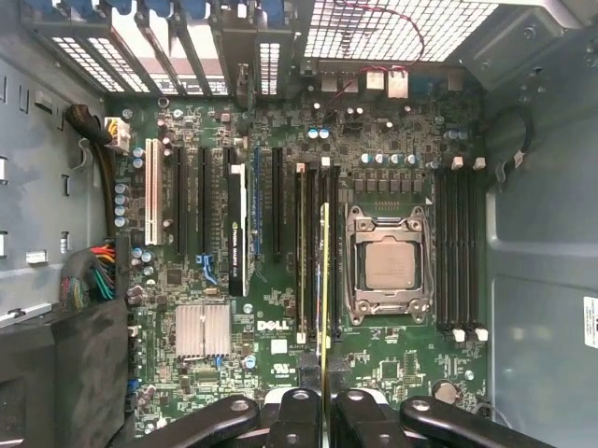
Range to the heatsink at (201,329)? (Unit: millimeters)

302

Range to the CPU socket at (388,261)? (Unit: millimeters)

317

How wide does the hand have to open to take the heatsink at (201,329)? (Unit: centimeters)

4.3

